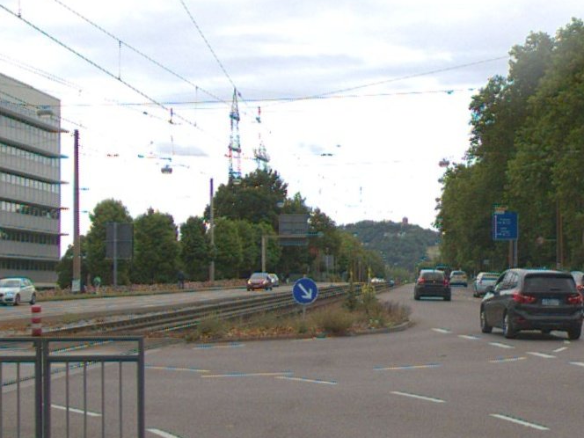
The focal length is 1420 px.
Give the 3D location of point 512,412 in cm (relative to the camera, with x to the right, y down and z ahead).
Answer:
(252, 212, 1607)

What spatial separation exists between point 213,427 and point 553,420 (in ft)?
12.2

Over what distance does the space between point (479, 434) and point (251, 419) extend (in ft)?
9.09

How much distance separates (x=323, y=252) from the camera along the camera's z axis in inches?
1308

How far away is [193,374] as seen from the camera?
858 inches

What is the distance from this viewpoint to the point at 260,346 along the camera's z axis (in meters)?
29.3

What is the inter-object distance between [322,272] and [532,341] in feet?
17.1

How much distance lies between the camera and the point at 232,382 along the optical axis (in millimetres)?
20252

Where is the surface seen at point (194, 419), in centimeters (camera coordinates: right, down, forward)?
(-104, 206, 1554)

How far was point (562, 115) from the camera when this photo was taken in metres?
70.5

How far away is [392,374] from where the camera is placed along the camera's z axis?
72.0ft

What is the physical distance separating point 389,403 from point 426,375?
4294 mm

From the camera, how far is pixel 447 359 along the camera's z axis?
2547 cm

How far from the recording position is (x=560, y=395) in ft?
60.0

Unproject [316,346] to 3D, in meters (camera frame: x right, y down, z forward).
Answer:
(0.50, 2.51, 29.36)

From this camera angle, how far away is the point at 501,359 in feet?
83.2

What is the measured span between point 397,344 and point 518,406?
13395 mm
